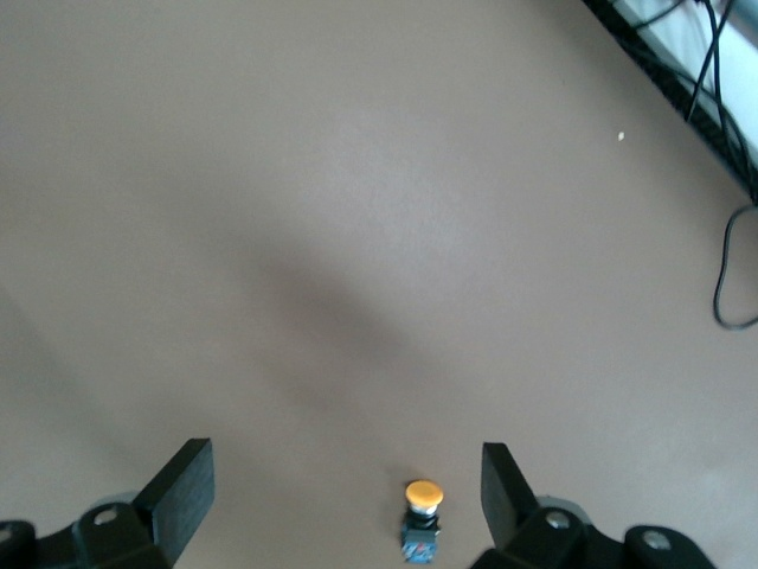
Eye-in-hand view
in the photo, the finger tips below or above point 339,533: Above
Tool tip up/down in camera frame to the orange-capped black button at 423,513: Down
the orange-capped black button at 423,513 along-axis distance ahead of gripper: 29.2 cm
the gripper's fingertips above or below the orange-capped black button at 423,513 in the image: Above
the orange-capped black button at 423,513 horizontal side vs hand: Right
